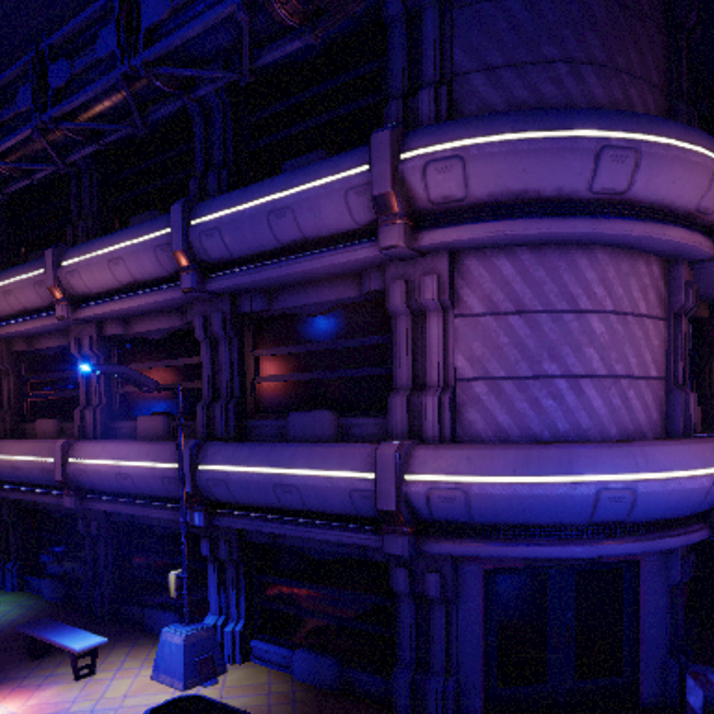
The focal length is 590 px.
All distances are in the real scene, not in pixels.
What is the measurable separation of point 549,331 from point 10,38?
1197 cm

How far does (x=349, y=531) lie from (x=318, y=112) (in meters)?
7.80

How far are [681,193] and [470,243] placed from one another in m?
3.14

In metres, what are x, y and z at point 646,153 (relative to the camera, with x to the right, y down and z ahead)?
(4.00, -2.72, 8.55)

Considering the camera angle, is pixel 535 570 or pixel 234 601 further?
pixel 234 601

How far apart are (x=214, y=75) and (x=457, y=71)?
3.66 metres

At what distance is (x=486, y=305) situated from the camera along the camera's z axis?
30.8 ft

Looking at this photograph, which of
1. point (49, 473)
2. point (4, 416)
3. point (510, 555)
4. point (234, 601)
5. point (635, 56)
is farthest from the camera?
point (4, 416)

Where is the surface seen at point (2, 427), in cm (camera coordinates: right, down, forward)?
(-1064, 226, 1825)

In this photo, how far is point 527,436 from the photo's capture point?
9.02 meters

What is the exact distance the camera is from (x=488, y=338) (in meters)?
9.33

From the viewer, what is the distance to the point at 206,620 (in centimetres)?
1229

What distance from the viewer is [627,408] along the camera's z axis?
930 cm

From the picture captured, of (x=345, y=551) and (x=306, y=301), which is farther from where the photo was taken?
(x=306, y=301)

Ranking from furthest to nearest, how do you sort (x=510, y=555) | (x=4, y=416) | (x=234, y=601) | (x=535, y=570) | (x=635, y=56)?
1. (x=4, y=416)
2. (x=234, y=601)
3. (x=635, y=56)
4. (x=535, y=570)
5. (x=510, y=555)

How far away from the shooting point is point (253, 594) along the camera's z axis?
12.1 meters

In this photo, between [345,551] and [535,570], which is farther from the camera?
[345,551]

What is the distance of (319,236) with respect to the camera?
1052cm

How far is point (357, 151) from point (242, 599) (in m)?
8.87

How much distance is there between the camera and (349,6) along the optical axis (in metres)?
8.03

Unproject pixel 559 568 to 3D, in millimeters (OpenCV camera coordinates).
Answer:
(3413, 3578, 9411)

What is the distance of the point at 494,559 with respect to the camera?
9.21 metres

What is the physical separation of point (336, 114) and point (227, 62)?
3032mm
